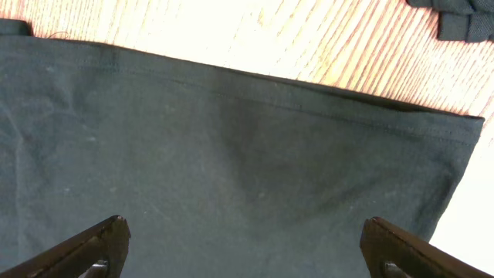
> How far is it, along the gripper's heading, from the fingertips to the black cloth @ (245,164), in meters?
Close to 0.107 m.
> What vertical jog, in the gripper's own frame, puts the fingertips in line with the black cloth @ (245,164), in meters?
It's 0.034 m down.
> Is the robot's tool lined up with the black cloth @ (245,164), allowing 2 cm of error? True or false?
False
